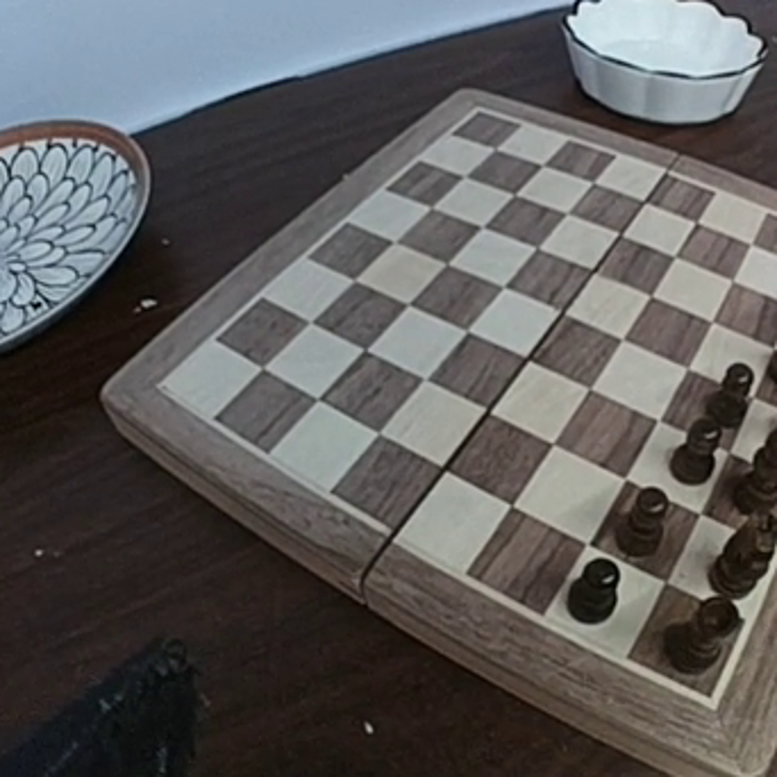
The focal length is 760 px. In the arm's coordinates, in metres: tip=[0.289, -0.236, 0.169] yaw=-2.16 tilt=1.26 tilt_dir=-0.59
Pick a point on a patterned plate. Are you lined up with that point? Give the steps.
Patterned plate: pixel (67, 182)
Going straight down, the gripper lands: below the picture
Error right in the picture ≈ -0.268 m
Error up in the picture ≈ 0.314 m
Picture right, in the arm's axes = (cos(yaw), sin(yaw)) = (cos(-2.16), sin(-2.16)) = (-0.556, -0.831)
Picture up, in the arm's axes = (-sin(yaw), cos(yaw)) = (0.831, -0.556)
Move = error right × picture right + error up × picture up = -0.268 × (-0.556, -0.831) + 0.314 × (0.831, -0.556) = (0.410, 0.048) m
Goal = tip + move = (0.289, -0.236) + (0.410, 0.048) = (0.699, -0.188) m
Length of the move = √(0.410² + 0.048²) = 0.413 m
Lined up (within 0.02 m)? 0.413 ≥ 0.02, so no
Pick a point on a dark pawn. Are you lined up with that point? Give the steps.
Dark pawn: pixel (694, 641)
Going straight down, the gripper lands: below the picture
Error right in the picture ≈ 0.057 m
Error up in the picture ≈ 0.051 m
Picture right, in the arm's axes = (cos(yaw), sin(yaw)) = (cos(-2.16), sin(-2.16)) = (-0.556, -0.831)
Picture up, in the arm's axes = (-sin(yaw), cos(yaw)) = (0.831, -0.556)
Move = error right × picture right + error up × picture up = 0.057 × (-0.556, -0.831) + 0.051 × (0.831, -0.556) = (0.011, -0.076) m
Goal = tip + move = (0.289, -0.236) + (0.011, -0.076) = (0.300, -0.312) m
Length of the move = √(0.011² + (-0.076)²) = 0.077 m
Lined up (within 0.02 m)? 0.077 ≥ 0.02, so no
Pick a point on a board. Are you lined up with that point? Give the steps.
Board: pixel (430, 391)
Going straight down, the gripper lands: below the picture
Error right in the picture ≈ -0.029 m
Error up in the picture ≈ 0.159 m
Picture right, in the arm's axes = (cos(yaw), sin(yaw)) = (cos(-2.16), sin(-2.16)) = (-0.556, -0.831)
Picture up, in the arm's axes = (-sin(yaw), cos(yaw)) = (0.831, -0.556)
Move = error right × picture right + error up × picture up = -0.029 × (-0.556, -0.831) + 0.159 × (0.831, -0.556) = (0.148, -0.064) m
Goal = tip + move = (0.289, -0.236) + (0.148, -0.064) = (0.437, -0.300) m
Length of the move = √(0.148² + (-0.064)²) = 0.161 m
Lined up (within 0.02 m)? 0.161 ≥ 0.02, so no
